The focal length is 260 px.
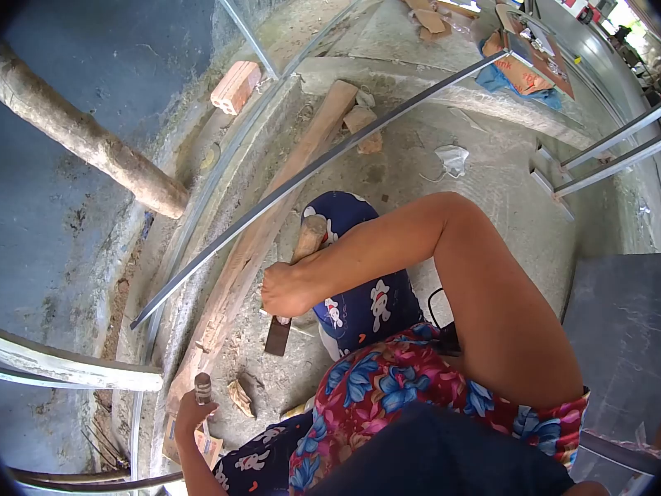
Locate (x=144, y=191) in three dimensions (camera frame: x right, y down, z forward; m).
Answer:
(-0.407, -0.123, 0.440)

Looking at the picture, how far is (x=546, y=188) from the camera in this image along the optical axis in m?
0.717

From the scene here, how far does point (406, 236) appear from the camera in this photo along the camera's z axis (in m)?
0.283

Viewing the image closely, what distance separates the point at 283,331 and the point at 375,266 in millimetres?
212

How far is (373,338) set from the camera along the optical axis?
0.394 metres

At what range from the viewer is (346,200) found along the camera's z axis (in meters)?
0.338

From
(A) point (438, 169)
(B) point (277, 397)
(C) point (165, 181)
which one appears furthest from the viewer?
(A) point (438, 169)

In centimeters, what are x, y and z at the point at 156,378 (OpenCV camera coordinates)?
(-44.2, 33.0, 47.5)

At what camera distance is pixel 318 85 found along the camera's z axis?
0.700 metres

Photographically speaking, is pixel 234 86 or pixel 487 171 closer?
pixel 234 86

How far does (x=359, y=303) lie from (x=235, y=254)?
14.69 inches

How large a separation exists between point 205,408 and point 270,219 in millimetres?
458

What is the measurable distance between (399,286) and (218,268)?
1.737 feet

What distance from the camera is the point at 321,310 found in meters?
0.460

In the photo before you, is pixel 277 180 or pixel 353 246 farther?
pixel 277 180

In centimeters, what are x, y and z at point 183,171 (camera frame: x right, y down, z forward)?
(-41.0, -21.5, 60.6)

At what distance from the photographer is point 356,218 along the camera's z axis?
1.074 ft

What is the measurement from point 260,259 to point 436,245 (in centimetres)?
46.9

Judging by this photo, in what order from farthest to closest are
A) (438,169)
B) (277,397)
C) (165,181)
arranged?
(438,169), (277,397), (165,181)

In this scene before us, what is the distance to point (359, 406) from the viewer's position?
23.7cm

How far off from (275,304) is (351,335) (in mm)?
149

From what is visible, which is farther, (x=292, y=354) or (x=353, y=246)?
(x=292, y=354)

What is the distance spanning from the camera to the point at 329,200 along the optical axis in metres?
0.337
